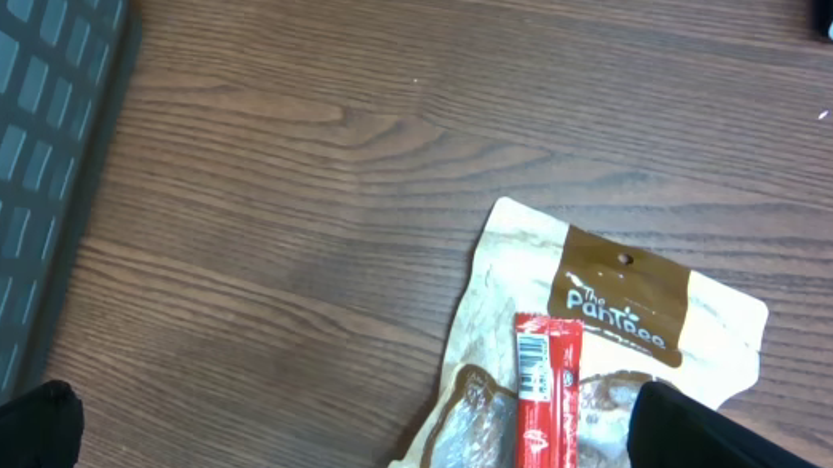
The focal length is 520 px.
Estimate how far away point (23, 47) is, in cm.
24.6
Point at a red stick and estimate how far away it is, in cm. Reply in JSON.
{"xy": [549, 337], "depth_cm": 26.1}
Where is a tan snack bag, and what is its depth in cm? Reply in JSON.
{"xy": [674, 328], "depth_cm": 27.1}
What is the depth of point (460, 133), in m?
0.323
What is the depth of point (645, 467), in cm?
8.2
